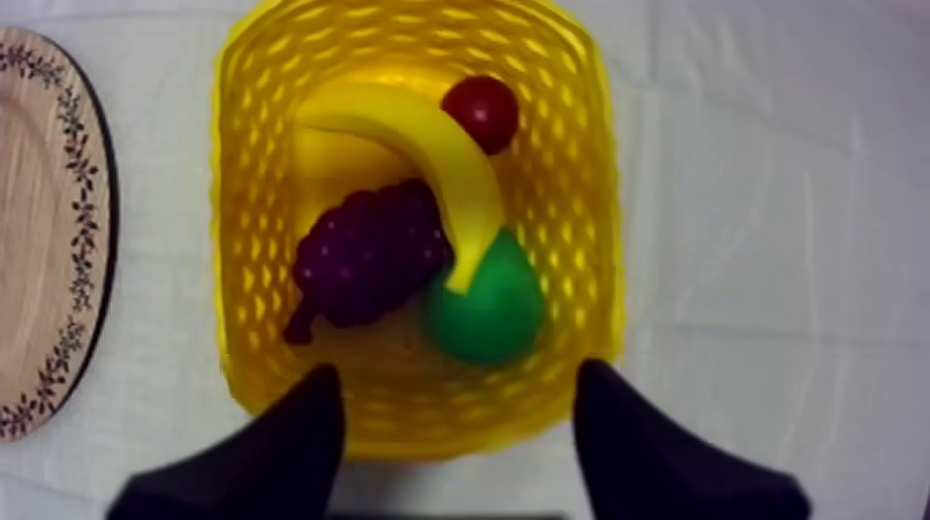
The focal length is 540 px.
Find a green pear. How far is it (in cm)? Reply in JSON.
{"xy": [486, 311], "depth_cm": 27.3}
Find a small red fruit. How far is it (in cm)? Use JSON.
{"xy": [480, 109], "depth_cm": 30.0}
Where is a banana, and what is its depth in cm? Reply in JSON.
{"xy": [429, 144], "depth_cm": 26.6}
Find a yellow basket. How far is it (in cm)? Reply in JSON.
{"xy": [242, 208], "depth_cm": 22.8}
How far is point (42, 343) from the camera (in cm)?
26.2
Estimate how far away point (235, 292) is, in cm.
21.4
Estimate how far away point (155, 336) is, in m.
0.286
